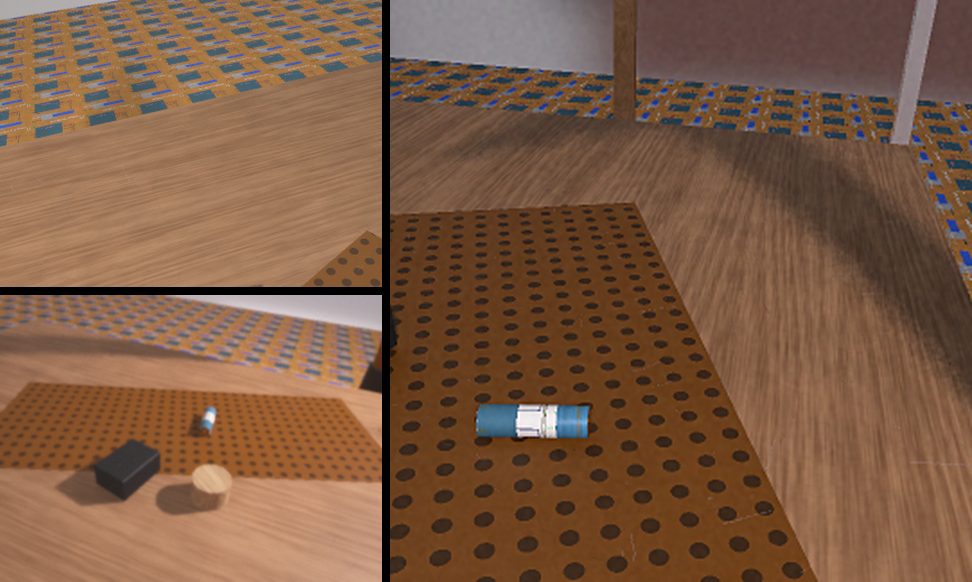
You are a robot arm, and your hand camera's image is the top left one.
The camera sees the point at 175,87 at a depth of 279.6cm.
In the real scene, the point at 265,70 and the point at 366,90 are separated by 205.4cm, point to point.
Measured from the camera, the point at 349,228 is 56.3cm away.
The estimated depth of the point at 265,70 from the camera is 287.8cm.
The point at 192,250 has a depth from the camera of 56.3cm.
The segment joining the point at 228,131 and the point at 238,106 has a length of 8.9cm.
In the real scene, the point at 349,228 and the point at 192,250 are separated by 20.9cm, point to point.
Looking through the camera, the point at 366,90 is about 86.2cm away.
